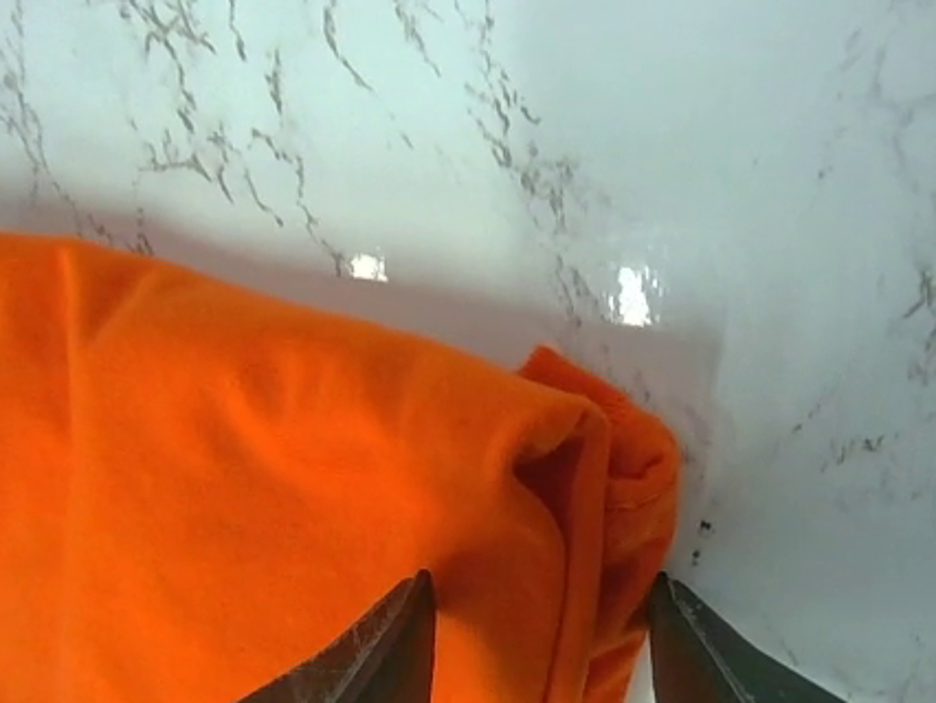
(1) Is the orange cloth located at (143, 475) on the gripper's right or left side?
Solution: left
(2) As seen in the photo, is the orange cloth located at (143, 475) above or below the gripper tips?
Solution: above
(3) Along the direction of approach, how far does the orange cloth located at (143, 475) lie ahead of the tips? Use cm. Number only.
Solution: 2.7
